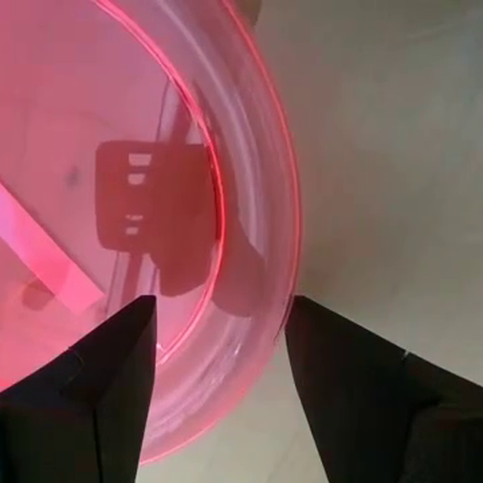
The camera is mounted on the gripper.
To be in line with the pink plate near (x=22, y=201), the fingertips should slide 2.1 inches to the left.
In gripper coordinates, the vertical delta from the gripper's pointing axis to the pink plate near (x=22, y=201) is 1.1 inches up.
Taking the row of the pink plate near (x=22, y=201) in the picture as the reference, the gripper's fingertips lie below it.
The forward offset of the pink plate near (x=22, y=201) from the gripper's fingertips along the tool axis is 0.5 inches.
